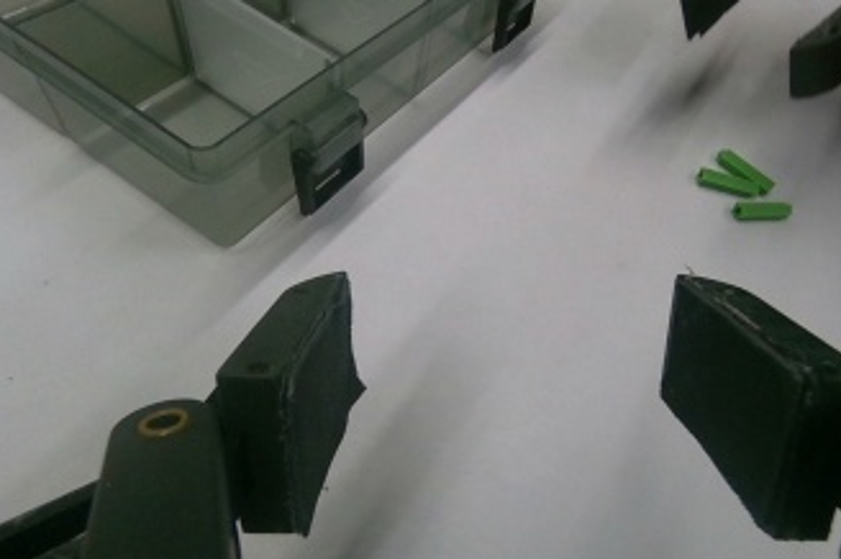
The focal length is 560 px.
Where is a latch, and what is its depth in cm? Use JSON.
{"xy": [326, 137], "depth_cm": 15.2}
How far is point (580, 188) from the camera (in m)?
0.21
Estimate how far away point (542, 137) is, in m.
0.22
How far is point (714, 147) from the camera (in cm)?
23.4
